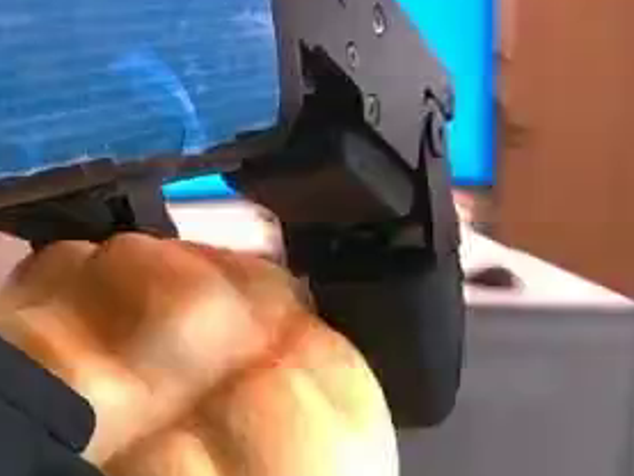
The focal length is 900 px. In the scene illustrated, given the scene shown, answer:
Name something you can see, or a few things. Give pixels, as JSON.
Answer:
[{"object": "roll", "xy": [225, 413]}]

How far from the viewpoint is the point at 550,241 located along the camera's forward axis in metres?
4.445

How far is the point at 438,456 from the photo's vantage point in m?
0.987

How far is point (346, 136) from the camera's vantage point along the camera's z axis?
13.7cm

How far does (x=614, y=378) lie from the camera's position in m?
0.922

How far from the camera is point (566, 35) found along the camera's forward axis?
4.375 metres

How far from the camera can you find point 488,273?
129.2cm

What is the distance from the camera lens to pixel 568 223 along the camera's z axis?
14.360 feet

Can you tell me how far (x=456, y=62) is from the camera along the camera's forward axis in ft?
4.296
